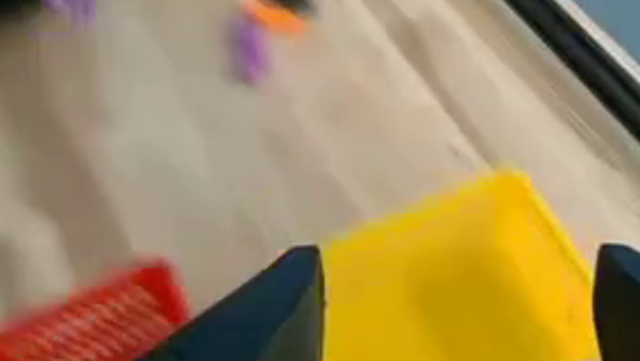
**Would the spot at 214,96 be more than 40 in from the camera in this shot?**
Nope

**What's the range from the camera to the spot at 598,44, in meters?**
0.500 m

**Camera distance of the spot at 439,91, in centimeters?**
51.6 cm

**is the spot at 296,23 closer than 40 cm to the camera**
Nope

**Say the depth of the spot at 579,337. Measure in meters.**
0.383 m

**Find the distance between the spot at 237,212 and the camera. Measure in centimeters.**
48.2 cm

